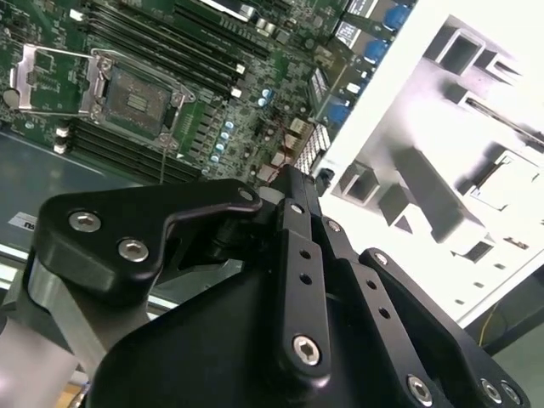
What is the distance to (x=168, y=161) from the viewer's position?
37.0 centimetres

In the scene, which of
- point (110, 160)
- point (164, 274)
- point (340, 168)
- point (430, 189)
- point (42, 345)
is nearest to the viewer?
point (164, 274)

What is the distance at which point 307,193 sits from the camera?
5.65 inches

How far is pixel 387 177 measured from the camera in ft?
1.263

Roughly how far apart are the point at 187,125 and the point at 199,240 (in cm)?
26.8

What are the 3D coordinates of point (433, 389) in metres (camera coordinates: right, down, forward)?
(0.032, 0.037, 0.065)

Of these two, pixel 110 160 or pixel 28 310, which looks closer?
pixel 28 310

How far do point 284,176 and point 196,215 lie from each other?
69 millimetres

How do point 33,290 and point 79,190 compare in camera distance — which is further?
point 79,190

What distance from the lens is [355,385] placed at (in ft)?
0.222

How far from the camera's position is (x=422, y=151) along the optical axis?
0.366 meters

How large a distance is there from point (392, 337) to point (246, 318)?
0.108 feet

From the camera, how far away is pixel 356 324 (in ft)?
0.271

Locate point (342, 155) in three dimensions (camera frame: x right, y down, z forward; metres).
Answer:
(0.042, -0.028, 0.196)

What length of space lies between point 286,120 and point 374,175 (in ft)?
0.375

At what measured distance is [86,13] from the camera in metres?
0.287

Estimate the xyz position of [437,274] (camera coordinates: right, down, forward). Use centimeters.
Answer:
(23.3, 10.0, 46.7)

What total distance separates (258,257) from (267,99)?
0.250 m

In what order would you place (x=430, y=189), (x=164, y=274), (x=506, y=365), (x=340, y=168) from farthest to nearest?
1. (x=506, y=365)
2. (x=430, y=189)
3. (x=340, y=168)
4. (x=164, y=274)

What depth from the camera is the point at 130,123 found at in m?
0.345

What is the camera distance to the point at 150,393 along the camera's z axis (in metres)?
0.051

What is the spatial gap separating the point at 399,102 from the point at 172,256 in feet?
1.033

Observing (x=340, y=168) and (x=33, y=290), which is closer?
(x=33, y=290)
